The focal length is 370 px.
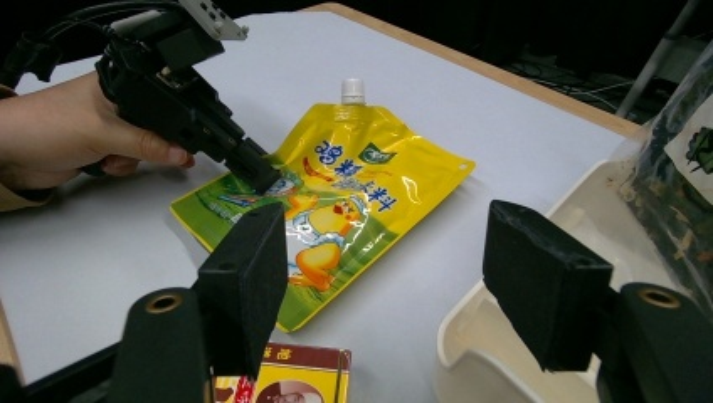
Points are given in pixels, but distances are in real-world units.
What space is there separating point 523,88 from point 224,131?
0.37 m

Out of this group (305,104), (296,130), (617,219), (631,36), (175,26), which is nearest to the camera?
(175,26)

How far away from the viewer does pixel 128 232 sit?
0.28 meters

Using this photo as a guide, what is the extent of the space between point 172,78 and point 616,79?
2231mm

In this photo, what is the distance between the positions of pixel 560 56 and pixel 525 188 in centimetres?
205.9

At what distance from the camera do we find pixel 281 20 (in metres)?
0.57

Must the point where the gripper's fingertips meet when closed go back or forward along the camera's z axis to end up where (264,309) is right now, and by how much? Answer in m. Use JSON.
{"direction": "back", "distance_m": 0.035}

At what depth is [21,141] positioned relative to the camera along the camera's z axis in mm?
241

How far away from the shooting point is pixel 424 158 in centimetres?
32.6

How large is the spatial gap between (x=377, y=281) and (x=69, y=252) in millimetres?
223

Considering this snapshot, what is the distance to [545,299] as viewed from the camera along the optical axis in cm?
7.3

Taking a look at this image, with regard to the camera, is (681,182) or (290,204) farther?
(290,204)

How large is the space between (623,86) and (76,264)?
220.3cm

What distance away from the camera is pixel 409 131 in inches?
13.34

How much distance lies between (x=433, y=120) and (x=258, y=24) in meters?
0.34

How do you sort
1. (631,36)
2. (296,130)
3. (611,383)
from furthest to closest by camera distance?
(631,36), (296,130), (611,383)

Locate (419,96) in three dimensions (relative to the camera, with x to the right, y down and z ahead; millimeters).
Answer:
(74, -122, 425)

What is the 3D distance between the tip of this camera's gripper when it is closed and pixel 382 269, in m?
0.15

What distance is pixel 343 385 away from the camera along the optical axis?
183 millimetres

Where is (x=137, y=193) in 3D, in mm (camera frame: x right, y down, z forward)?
(-183, -6, 304)

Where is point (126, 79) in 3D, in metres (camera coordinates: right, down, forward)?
(-0.141, -0.075, 0.223)

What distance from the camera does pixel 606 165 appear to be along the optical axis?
0.27 meters

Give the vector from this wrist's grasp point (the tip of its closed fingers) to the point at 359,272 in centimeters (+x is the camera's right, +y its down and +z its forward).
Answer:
(-0.7, 4.1, 13.2)

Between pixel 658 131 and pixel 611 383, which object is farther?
pixel 658 131

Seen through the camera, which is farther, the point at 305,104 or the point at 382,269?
the point at 305,104

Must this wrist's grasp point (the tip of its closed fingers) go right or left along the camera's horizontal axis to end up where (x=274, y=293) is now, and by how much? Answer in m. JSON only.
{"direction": "left", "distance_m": 0.027}

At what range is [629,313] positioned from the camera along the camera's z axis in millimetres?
61
